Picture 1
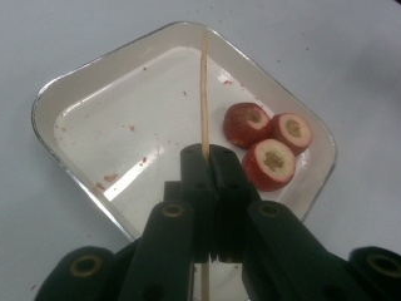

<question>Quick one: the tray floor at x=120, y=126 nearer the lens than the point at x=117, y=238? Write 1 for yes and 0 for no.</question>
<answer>0</answer>
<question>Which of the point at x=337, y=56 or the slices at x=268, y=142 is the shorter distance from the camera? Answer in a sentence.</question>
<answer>Comparing how far the point at x=337, y=56 and the slices at x=268, y=142 are from the camera, the nearer is the slices at x=268, y=142.</answer>
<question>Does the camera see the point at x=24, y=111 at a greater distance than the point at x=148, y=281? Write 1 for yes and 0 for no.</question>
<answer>1</answer>
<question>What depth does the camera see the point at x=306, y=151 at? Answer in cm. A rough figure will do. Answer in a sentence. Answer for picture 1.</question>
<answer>The point at x=306, y=151 appears at a camera distance of 20 cm.</answer>
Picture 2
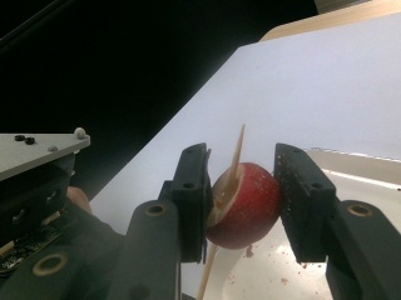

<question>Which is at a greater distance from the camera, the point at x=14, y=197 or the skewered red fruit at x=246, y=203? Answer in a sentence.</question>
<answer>Between the point at x=14, y=197 and the skewered red fruit at x=246, y=203, the object deeper in the scene is the point at x=14, y=197.</answer>
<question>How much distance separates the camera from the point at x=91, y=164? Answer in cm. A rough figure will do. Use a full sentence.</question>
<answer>The camera's distance to the point at x=91, y=164 comes out to 104 cm.</answer>
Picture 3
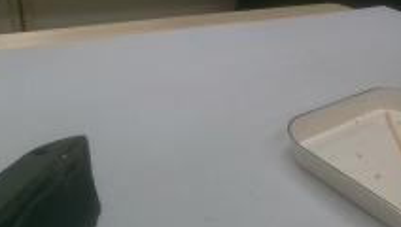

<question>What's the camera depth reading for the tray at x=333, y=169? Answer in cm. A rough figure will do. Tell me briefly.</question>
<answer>The depth of the tray at x=333, y=169 is 23 cm.</answer>
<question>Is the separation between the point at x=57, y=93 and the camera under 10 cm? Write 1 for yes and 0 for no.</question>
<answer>0</answer>
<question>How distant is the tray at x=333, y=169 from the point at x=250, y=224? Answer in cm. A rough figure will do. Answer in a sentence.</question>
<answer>From the point at x=250, y=224 to the tray at x=333, y=169 it is 6 cm.</answer>
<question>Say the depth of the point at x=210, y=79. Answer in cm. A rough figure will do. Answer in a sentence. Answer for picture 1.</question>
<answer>The camera sees the point at x=210, y=79 at a depth of 20 cm.</answer>
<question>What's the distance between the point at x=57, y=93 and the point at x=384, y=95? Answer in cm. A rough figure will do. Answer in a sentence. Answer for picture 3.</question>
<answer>The distance of the point at x=57, y=93 from the point at x=384, y=95 is about 26 cm.</answer>
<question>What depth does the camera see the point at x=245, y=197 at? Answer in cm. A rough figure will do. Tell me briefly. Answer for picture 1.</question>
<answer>The point at x=245, y=197 is at a depth of 8 cm.</answer>
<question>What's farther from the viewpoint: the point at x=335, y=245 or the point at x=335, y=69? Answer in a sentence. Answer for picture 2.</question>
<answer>Out of the point at x=335, y=245 and the point at x=335, y=69, the one further from the camera is the point at x=335, y=69.</answer>
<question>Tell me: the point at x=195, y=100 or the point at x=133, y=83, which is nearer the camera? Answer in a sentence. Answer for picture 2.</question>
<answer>Comparing the point at x=195, y=100 and the point at x=133, y=83, the smaller distance from the camera belongs to the point at x=195, y=100.</answer>
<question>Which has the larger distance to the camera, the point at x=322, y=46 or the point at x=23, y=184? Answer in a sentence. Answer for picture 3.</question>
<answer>Comparing the point at x=23, y=184 and the point at x=322, y=46, the more distant object is the point at x=322, y=46.</answer>
